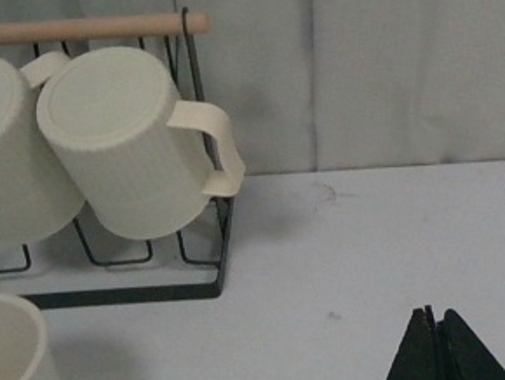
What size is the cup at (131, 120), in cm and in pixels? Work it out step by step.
True size ≈ 12.0 cm
Edge pixels: (88, 54), (195, 217)
Size in pixels = √((195 − 88)² + (217 − 54)²) = 195 px
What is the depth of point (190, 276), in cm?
49.3
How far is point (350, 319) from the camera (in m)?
0.466
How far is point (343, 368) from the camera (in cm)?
42.9
